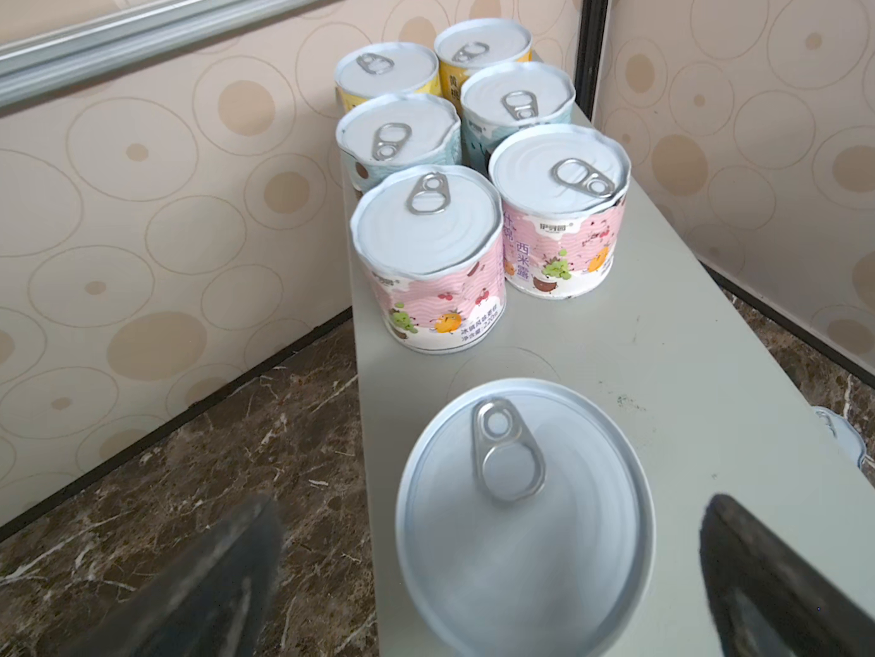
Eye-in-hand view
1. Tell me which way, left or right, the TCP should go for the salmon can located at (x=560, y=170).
Right
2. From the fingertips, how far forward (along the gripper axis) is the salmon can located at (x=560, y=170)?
164 millimetres
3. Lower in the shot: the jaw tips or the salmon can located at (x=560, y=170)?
The jaw tips
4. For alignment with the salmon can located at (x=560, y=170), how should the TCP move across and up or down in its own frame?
Right 41 millimetres, then up 34 millimetres
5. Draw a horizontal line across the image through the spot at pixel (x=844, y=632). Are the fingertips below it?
No
